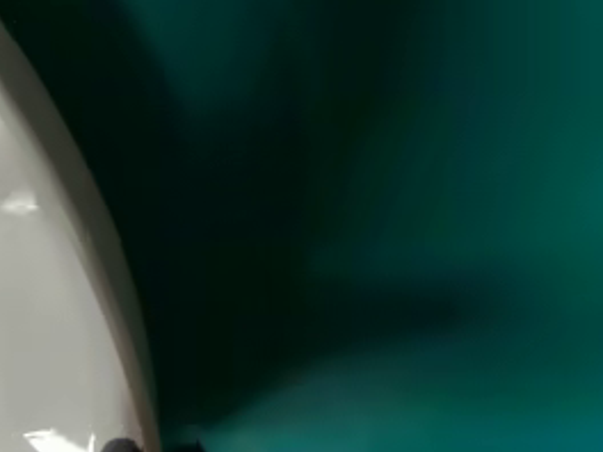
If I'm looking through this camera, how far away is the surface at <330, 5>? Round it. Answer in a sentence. Relative to the camera, the surface at <330, 5> sits at a depth of 8cm.
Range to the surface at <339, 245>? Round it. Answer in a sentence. The depth of the surface at <339, 245> is 9cm.
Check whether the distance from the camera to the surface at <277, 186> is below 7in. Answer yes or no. yes
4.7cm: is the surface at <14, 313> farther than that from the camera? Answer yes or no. yes
